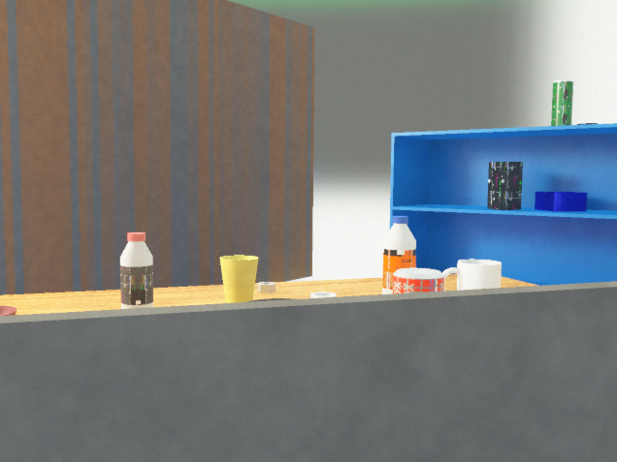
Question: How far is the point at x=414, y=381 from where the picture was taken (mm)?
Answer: 434 millimetres

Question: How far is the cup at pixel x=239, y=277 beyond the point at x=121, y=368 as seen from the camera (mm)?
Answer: 778 millimetres

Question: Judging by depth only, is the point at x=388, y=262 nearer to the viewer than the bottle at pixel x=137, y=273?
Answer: No

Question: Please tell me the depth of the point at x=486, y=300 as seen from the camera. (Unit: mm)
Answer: 449 millimetres

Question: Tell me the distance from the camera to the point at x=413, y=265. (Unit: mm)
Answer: 1244 millimetres

